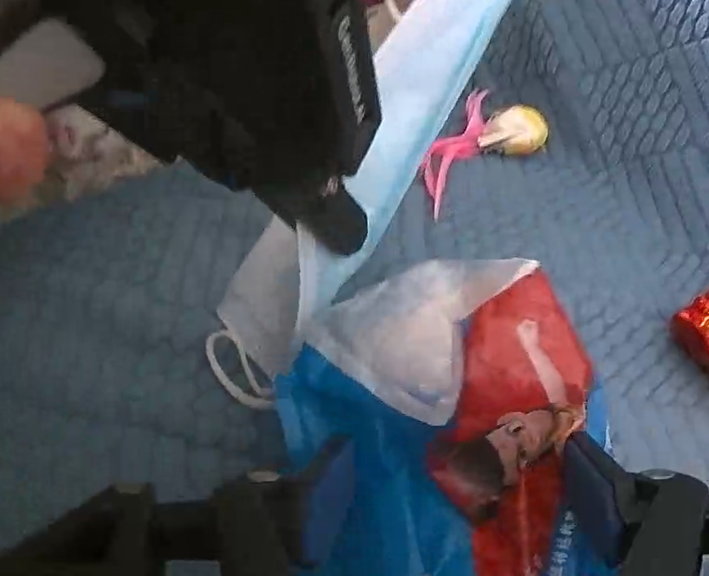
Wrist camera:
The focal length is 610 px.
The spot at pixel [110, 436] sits 202 mm from the camera.
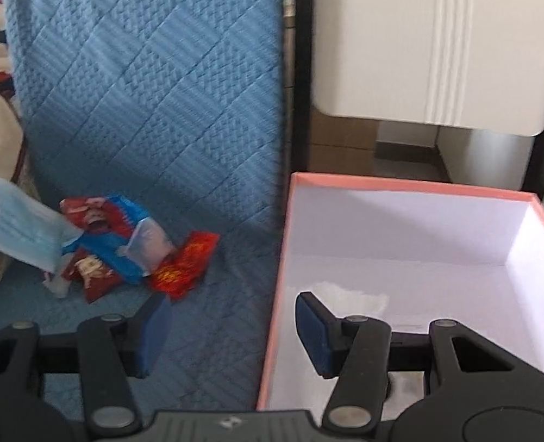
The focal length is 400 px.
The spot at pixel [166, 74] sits 401 mm from the camera.
